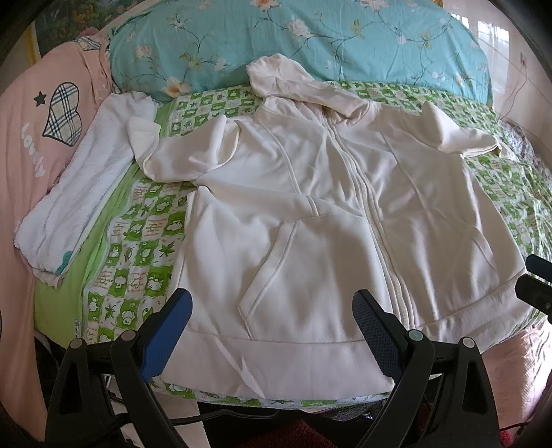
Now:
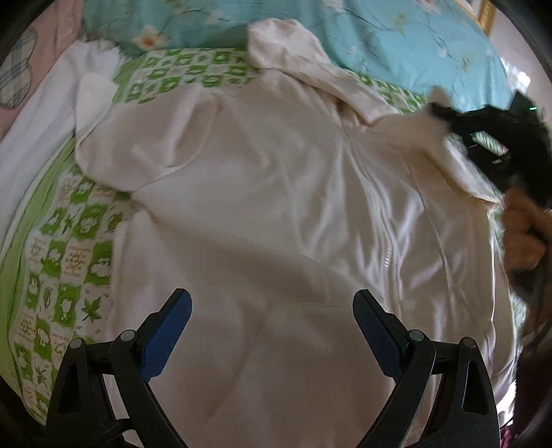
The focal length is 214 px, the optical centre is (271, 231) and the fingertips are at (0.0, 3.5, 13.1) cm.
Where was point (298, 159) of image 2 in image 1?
[295, 149]
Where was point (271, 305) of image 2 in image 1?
[283, 222]
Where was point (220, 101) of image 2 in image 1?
[241, 124]
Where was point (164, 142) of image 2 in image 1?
[209, 152]
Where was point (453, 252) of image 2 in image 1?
[424, 185]
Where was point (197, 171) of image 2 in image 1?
[234, 164]
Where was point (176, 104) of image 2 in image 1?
[210, 131]
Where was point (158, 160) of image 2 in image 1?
[207, 161]
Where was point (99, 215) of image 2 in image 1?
[170, 200]
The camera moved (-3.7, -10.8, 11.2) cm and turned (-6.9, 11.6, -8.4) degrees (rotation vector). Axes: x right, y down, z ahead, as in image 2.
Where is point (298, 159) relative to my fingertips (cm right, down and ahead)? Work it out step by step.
In image 1: (295, 149)
Lens distortion: too large to triangulate
Estimated depth ≈ 24.8 cm
Right of the camera ≈ 3.2 cm
Down from the camera ≈ -8.8 cm
From the fingertips = (right, down, depth) − fingertips = (3.2, -8.8, 24.8) − (0.0, 3.5, 13.1) = (3.2, -12.3, 11.7) cm
Between the fingers? no
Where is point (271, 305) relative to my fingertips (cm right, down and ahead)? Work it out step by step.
In image 1: (283, 222)
Lens distortion: small
Without the rotation = (283, 222) rotated by (6.9, -11.6, 8.4) degrees = (243, 194)
Parallax in y = 194 − 305 = -111 px
Pixels from centre = 194 − 231 = -37 px
Depth = (focal length × move down − pixels from centre × move ahead) ÷ parallax = (214 × (-10.8) − (-37) × 11.2) ÷ (-111) = (-2311.2 − (-414.4)) ÷ (-111) = -1896.8 ÷ (-111) = 17.1 cm
Right of the camera ≈ 0.0 cm
Down from the camera ≈ 6.1 cm
From the fingertips = (right, down, depth) − fingertips = (0.0, 6.1, 17.1) − (0.0, 3.5, 13.1) = (0.0, 2.6, 4.0) cm
Between the fingers? no
